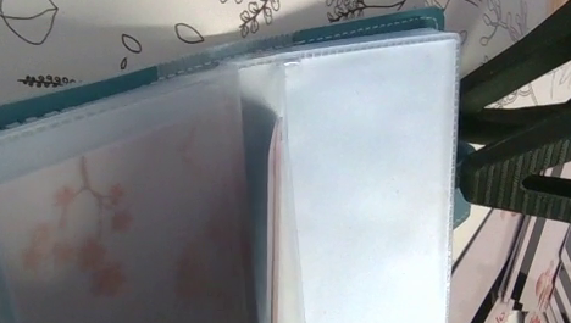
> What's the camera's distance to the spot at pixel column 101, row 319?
9.7 centimetres
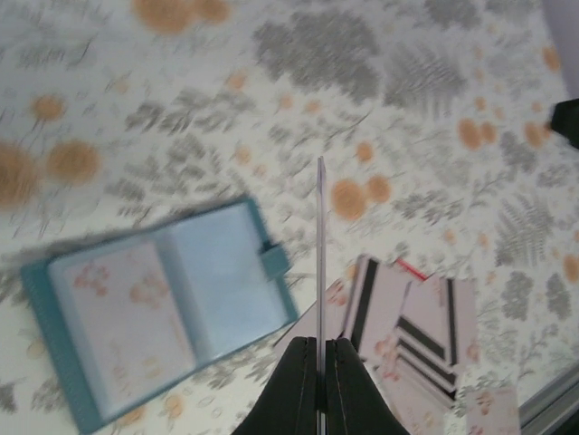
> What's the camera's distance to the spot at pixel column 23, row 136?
25.3 centimetres
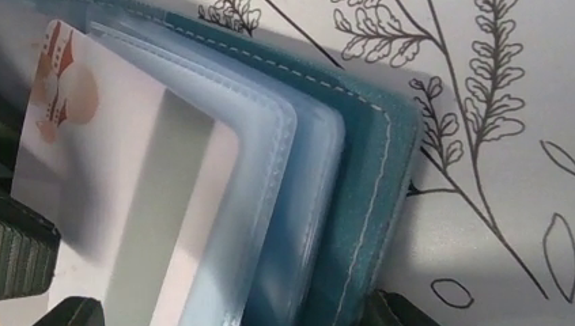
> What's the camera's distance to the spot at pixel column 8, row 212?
11.0 centimetres
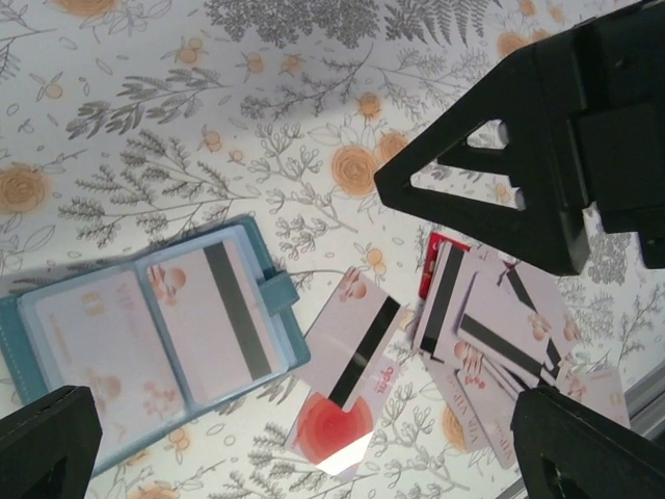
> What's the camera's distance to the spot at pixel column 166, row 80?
29.0 centimetres
